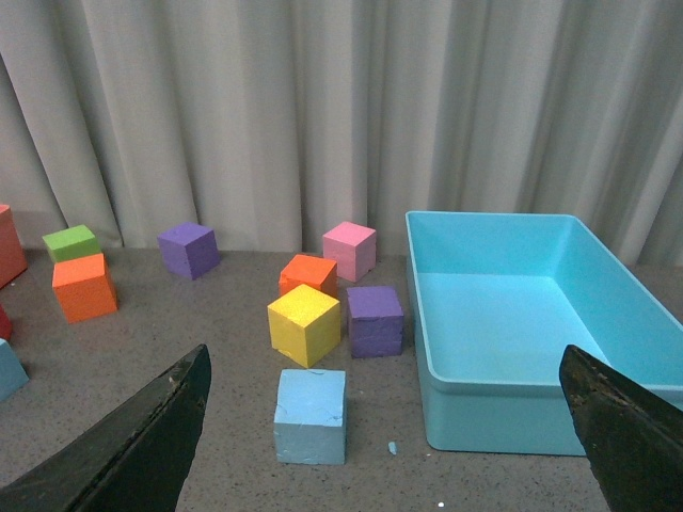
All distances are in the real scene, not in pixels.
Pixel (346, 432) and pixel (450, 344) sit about 17.8 centimeters from each other.
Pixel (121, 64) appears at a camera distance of 54.9 centimeters.
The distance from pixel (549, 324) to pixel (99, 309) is 58.9 centimeters.
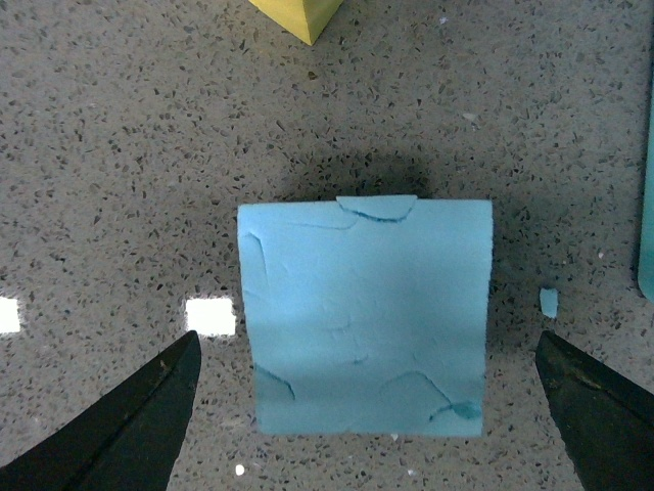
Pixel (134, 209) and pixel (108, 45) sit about 5.9 centimeters from each other.
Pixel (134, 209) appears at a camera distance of 15.1 centimeters.
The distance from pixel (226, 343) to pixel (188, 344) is 6.2 centimeters.
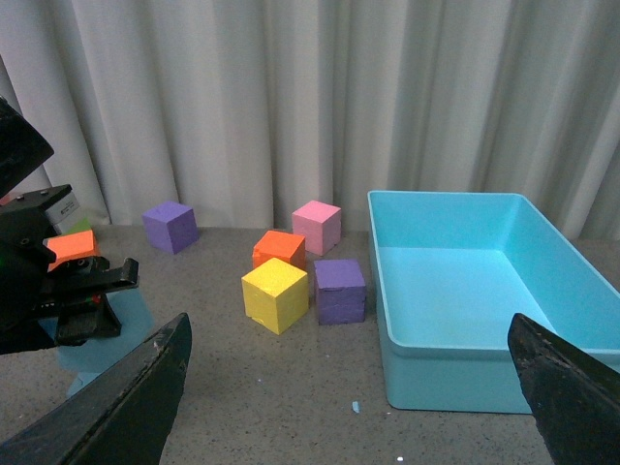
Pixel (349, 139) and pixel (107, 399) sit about 64.5 centimeters from each other.
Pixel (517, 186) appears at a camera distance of 69.0 centimeters.
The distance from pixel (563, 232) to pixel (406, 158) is 32.7 centimeters.
